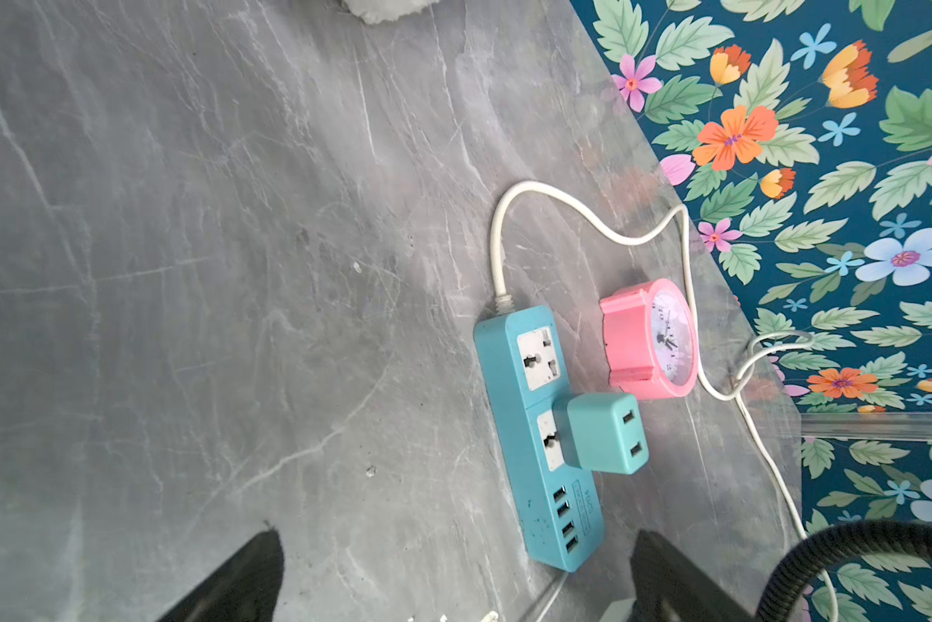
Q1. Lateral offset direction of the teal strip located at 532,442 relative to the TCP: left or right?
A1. right

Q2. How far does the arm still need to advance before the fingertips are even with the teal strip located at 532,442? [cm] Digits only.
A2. 11.9

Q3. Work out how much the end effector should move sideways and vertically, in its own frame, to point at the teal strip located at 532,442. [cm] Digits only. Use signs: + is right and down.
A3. (4.2, 7.2)

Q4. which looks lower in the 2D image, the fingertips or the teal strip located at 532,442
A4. the fingertips

